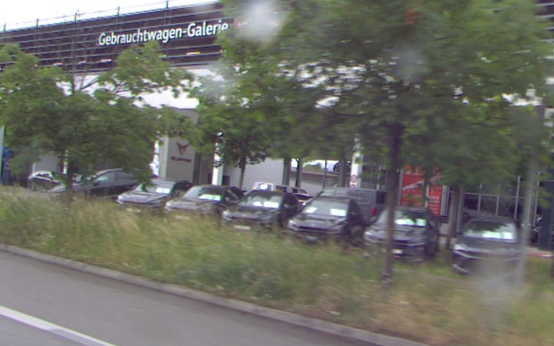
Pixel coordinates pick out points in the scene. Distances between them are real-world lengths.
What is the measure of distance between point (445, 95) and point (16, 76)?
10.2 m

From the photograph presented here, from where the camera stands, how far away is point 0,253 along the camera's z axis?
14158 mm

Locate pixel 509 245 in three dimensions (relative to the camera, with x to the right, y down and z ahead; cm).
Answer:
(576, 171, 1472)

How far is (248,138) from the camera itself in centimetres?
2649

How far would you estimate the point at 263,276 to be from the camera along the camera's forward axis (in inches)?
409

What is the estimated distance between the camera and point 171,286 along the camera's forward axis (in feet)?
35.8

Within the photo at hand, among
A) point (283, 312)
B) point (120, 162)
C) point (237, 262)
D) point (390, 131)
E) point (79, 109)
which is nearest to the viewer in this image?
point (283, 312)

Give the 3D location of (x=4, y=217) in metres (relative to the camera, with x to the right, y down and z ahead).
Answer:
(-6.38, 1.09, 16.14)

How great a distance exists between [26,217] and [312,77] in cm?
894

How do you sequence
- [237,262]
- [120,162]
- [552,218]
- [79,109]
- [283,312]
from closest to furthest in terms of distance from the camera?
1. [283,312]
2. [237,262]
3. [79,109]
4. [120,162]
5. [552,218]

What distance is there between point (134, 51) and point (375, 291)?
936 centimetres

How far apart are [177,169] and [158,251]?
724 inches

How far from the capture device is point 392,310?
8.58m

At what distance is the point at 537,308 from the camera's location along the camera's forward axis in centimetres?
750

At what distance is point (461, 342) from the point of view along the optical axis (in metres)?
7.59

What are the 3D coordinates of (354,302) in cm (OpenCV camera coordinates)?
(114, 184, 903)

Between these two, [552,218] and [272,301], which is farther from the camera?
[552,218]

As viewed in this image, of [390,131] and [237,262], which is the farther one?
[237,262]

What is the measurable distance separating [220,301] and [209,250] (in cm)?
105

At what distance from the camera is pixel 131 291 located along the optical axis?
10713mm

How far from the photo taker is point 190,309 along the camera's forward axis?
9.54 m

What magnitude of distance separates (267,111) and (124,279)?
406 centimetres

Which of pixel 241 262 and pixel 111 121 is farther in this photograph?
pixel 111 121
